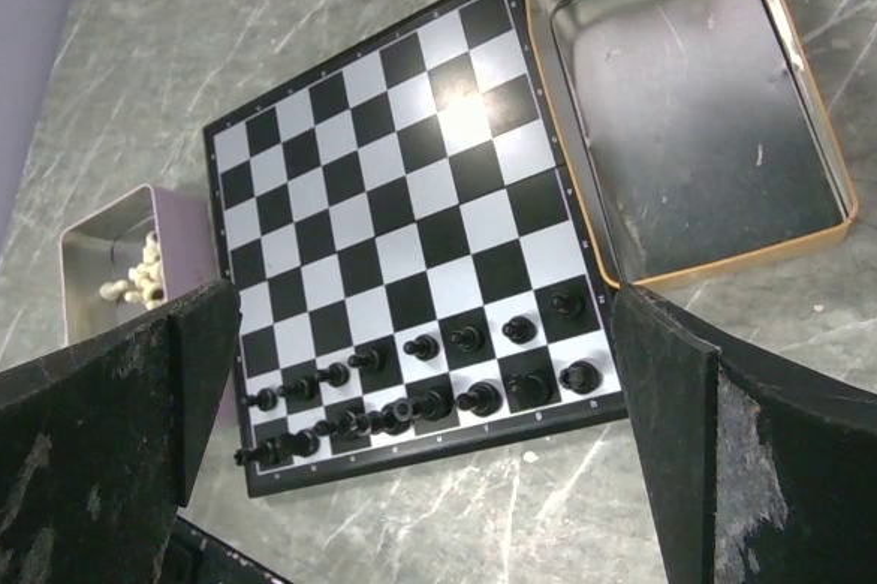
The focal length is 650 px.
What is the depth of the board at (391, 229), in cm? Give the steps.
Physical size ≈ 28.0 cm
Edge pixels: (351, 48), (442, 455)
Size in the image = √((442 − 351)² + (455 − 48)²) = 417 px
Distance = focal length × physical size ÷ size in the image = 650 × 28.0 ÷ 417 = 43.6 cm
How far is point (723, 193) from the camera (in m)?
0.34
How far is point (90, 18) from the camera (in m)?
0.65
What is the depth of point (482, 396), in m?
0.36
